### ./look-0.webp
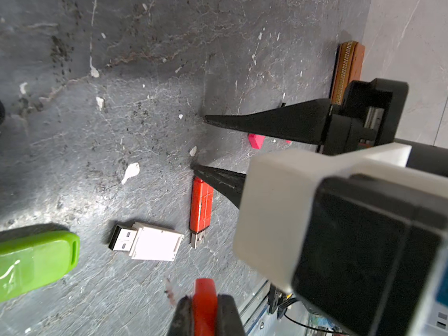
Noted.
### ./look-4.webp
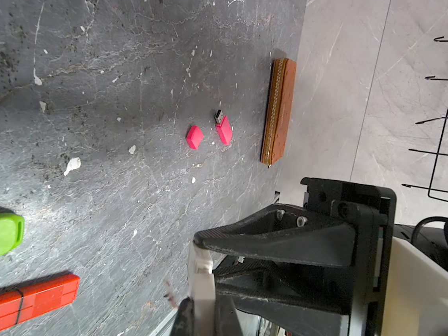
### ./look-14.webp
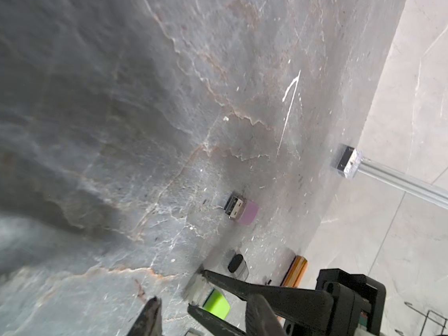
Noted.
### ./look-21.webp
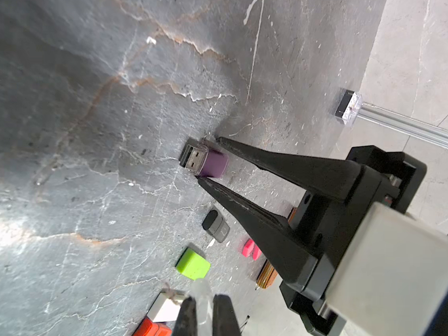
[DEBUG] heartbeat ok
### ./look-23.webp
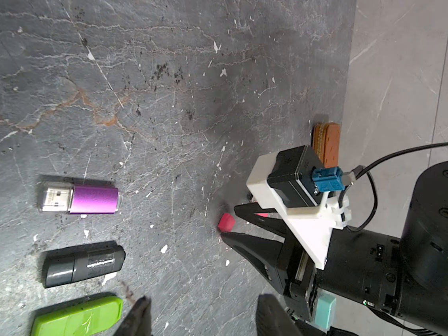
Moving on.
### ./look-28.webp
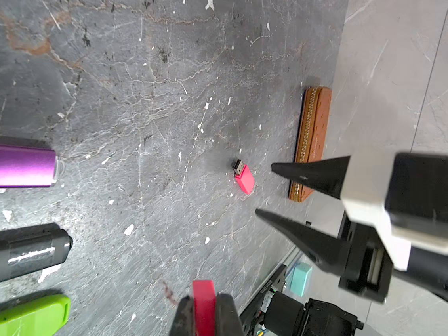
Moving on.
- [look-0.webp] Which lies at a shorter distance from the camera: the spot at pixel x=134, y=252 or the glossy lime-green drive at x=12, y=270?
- the glossy lime-green drive at x=12, y=270
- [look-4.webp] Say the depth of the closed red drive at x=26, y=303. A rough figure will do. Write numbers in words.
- fourteen centimetres
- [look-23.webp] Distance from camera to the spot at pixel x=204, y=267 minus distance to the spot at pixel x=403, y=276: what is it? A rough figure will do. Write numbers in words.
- eight centimetres
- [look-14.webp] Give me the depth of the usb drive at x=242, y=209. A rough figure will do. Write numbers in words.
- eighteen centimetres
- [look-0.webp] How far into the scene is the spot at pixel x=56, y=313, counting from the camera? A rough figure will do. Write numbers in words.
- twelve centimetres
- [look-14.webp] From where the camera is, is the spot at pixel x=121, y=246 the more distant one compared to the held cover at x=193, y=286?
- no
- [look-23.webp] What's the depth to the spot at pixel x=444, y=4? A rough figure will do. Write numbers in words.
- sixty-one centimetres
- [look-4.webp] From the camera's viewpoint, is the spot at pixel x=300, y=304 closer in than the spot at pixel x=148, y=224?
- yes
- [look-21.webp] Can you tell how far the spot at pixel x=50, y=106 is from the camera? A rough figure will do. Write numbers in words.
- eight centimetres
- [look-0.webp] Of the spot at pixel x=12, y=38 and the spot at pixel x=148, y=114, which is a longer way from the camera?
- the spot at pixel x=148, y=114
